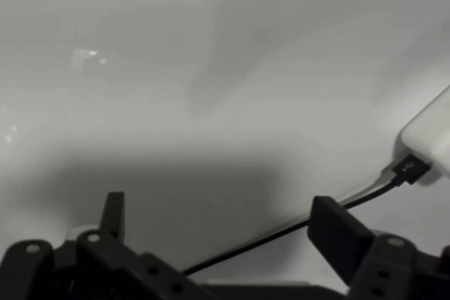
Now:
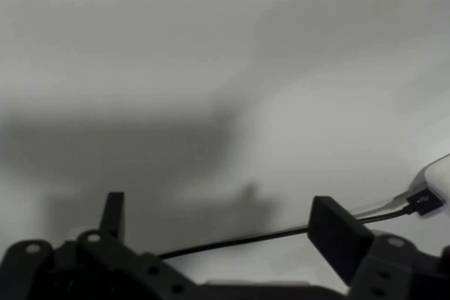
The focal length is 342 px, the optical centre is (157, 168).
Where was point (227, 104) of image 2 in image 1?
[156, 124]
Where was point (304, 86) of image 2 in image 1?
[227, 85]
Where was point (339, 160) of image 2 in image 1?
[298, 148]
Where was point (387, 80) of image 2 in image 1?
[312, 57]
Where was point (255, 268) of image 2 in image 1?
[259, 278]
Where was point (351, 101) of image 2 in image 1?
[284, 88]
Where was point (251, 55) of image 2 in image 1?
[159, 71]
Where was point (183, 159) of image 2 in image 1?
[135, 186]
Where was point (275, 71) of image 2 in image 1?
[190, 80]
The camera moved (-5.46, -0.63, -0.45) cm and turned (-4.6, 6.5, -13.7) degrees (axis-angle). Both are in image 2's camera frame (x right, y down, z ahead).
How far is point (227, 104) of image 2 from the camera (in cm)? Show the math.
In image 1: (156, 124)
Lens distortion: small
With the camera's turn undone = (156, 124) rotated by (4.6, -6.5, 13.7) degrees = (131, 92)
Shift in x = 131 - 227 = -96 px
Pixels from centre = 131 - 157 = -26 px
Depth = (focal length · move right - pixels from centre · move ahead) / shift = (342 · (-5.46) - (-26) · (-0.45)) / (-96) = (-1867.32 - 11.7) / (-96) = -1879.02 / (-96) = 19.6 cm
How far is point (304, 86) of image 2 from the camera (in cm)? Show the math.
In image 1: (227, 85)
Lens distortion: small
With the camera's turn undone = (227, 85) rotated by (4.6, -6.5, 13.7) degrees = (210, 72)
Shift in x = 210 - 304 = -94 px
Pixels from centre = 210 - 157 = 53 px
Depth = (focal length · move right - pixels from centre · move ahead) / shift = (342 · (-5.46) - 53 · (-0.45)) / (-94) = (-1867.32 - (-23.85)) / (-94) = -1843.47 / (-94) = 19.6 cm
